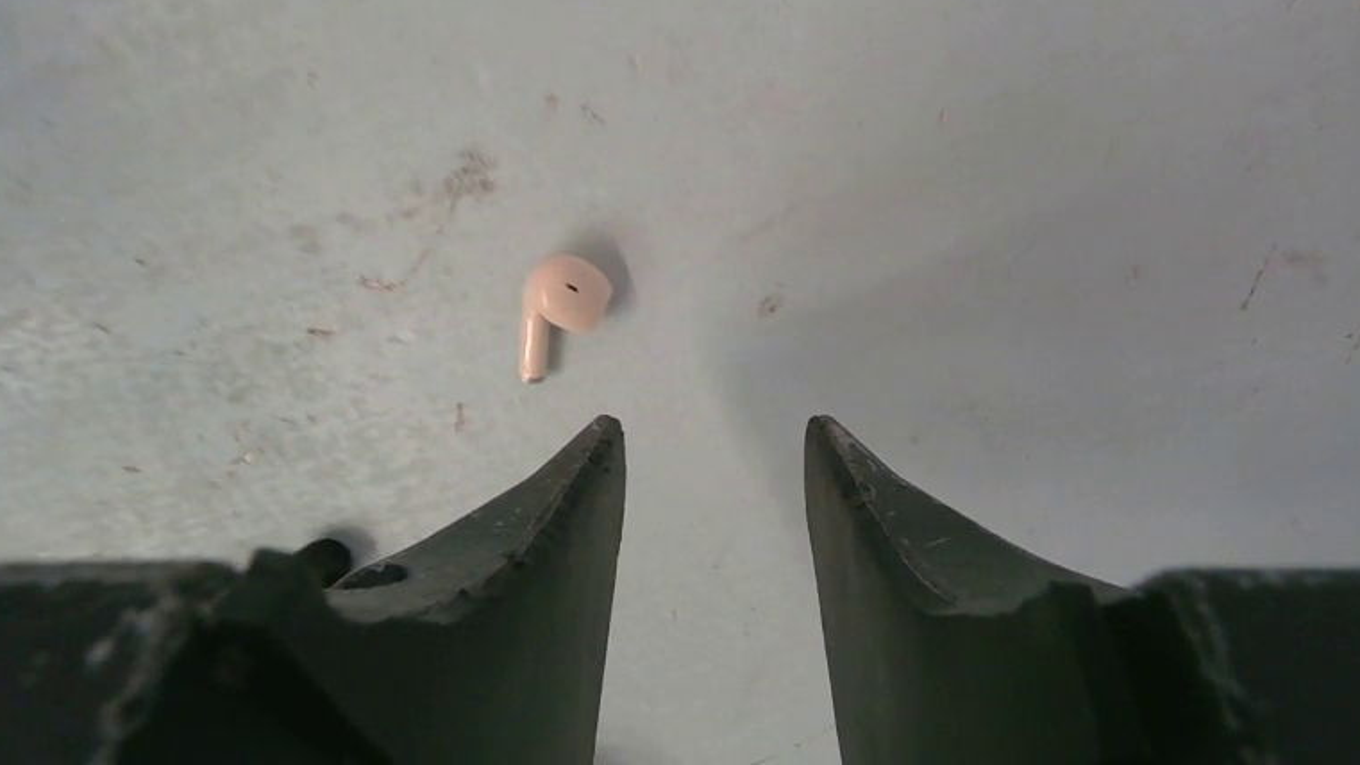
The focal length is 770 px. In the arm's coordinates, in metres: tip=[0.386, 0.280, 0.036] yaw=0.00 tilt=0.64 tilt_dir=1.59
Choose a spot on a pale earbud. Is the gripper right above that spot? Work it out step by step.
Pale earbud: at (567, 290)
Spot straight below the gripper: (713, 384)
Offset right in the image ≈ -0.031 m
Offset up in the image ≈ 0.023 m
Image right, in the arm's axes = (cos(yaw), sin(yaw)) = (cos(0.00), sin(0.00)) = (1.000, 0.000)
Image up, in the arm's axes = (-sin(yaw), cos(yaw)) = (0.000, 1.000)
Move = offset right × image right + offset up × image up = -0.031 × (1.000, 0.000) + 0.023 × (0.000, 1.000) = (-0.031, 0.023) m
Target = tip + move = (0.386, 0.280) + (-0.031, 0.023) = (0.355, 0.303) m
Distance to move = √((-0.031)² + 0.023²) = 0.039 m
Lined up (within 0.02 m)? 0.039 ≥ 0.02, so no
